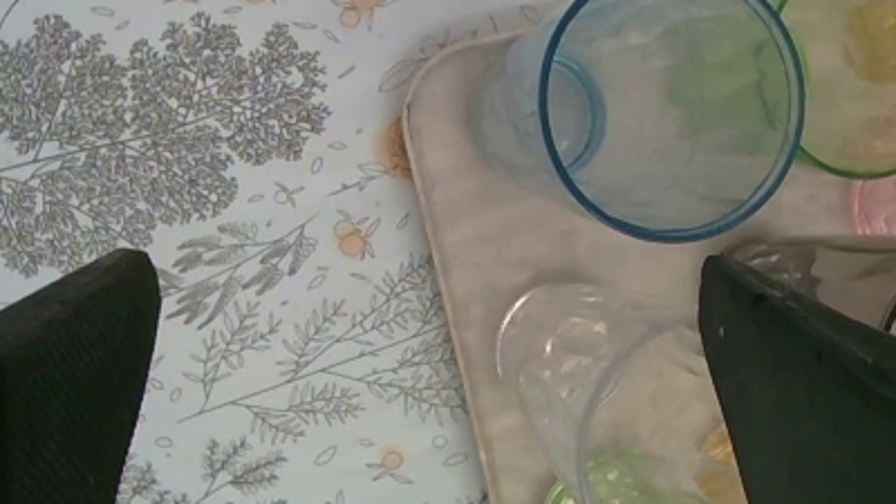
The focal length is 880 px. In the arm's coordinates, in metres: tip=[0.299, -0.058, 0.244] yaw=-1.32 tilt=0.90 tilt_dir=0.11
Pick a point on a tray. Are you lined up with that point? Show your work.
Tray: at (502, 243)
Spot straight below the gripper: (338, 214)
Error right in the picture ≈ 0.073 m
Error up in the picture ≈ -0.014 m
Picture right, in the arm's axes = (cos(yaw), sin(yaw)) = (cos(-1.32), sin(-1.32)) = (0.248, -0.969)
Picture up, in the arm's axes = (-sin(yaw), cos(yaw)) = (0.969, 0.248)
Move = error right · picture right + error up · picture up = 0.073 · (0.248, -0.969) + (-0.014) · (0.969, 0.248) = (0.005, -0.074) m
Target = tip + move = (0.299, -0.058) + (0.005, -0.074) = (0.304, -0.132) m
Distance to move = √(0.005² + (-0.074)²) = 0.074 m
Lined up (within 0.02 m)? 0.074 ≥ 0.02, so no
